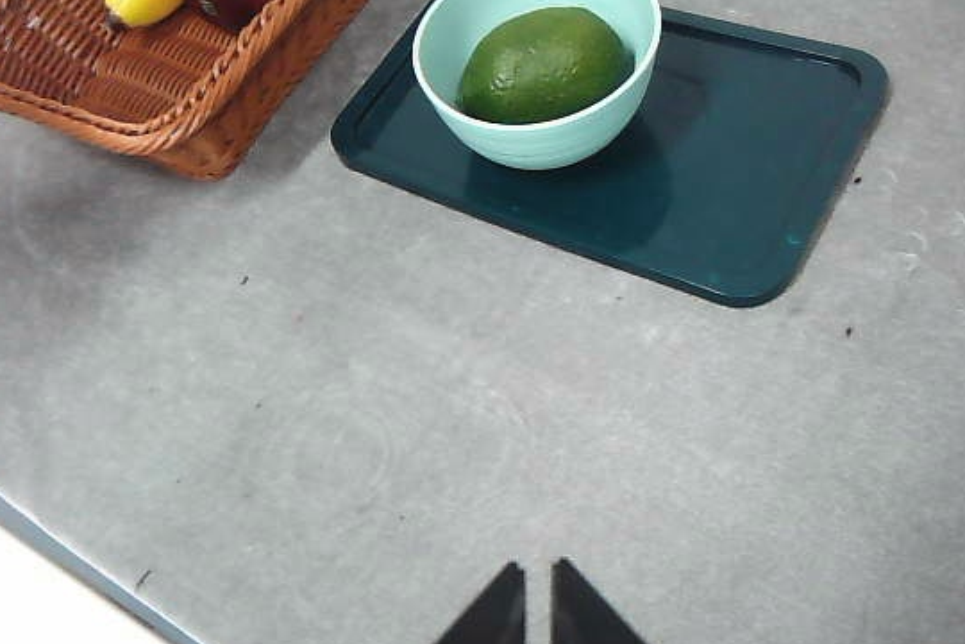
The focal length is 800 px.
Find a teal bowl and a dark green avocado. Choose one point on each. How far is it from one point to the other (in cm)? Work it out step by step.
Teal bowl: at (613, 115), depth ≈ 37.1 cm
Dark green avocado: at (547, 67), depth ≈ 38.5 cm
Difference across the image ≈ 4.1 cm
Depth difference = 38.5 - 37.1 = 1.4 cm
Straight-line distance = √(difference across the image² + depth difference²) = √(4.1² + 1.4²) = 4.3 cm
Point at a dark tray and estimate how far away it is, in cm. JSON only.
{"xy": [753, 167], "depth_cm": 40.0}
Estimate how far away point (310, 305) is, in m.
0.410
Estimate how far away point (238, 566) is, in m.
0.351
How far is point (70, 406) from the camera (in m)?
0.404
